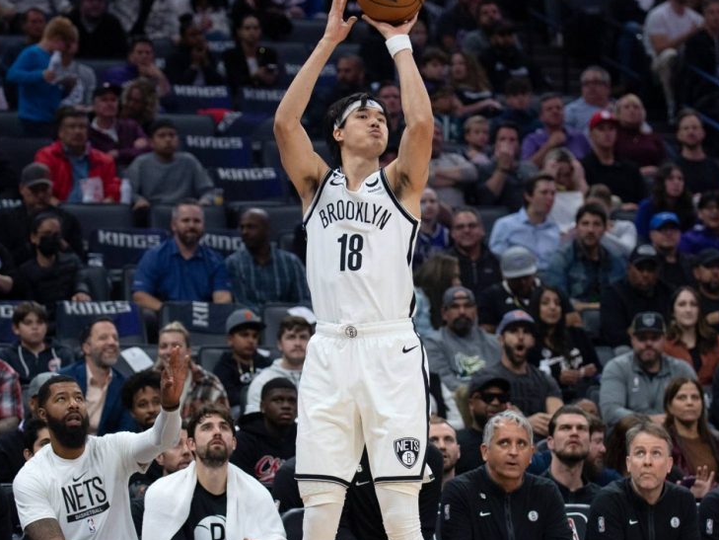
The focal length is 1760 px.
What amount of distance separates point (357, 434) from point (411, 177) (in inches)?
38.0

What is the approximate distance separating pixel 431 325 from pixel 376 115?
17.4 ft

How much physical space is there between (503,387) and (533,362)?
1424 millimetres

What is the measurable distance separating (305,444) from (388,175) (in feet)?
3.41

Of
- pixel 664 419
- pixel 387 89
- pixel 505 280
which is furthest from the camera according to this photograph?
pixel 387 89

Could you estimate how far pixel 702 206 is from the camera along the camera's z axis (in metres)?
13.7

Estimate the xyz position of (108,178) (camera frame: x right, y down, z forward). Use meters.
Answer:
(-1.89, -0.69, 13.29)

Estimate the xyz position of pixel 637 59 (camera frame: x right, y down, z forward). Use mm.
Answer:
(2743, -2070, 17351)

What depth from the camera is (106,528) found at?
837cm

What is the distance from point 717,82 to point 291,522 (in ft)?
30.0

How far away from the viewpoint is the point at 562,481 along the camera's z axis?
9.65 m

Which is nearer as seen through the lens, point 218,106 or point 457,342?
point 457,342

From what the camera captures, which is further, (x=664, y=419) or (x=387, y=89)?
(x=387, y=89)

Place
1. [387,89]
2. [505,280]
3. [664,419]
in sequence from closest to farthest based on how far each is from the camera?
[664,419]
[505,280]
[387,89]

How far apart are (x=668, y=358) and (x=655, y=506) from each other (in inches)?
93.7

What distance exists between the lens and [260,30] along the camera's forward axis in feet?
51.8

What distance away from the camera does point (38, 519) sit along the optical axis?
8.24m

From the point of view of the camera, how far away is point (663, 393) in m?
10.9

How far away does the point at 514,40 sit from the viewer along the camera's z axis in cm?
1672

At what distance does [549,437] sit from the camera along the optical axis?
33.4 feet

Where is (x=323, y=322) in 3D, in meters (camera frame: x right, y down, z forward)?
(-0.13, 0.19, 6.45)

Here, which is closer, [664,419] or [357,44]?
[664,419]

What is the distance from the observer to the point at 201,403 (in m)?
9.60
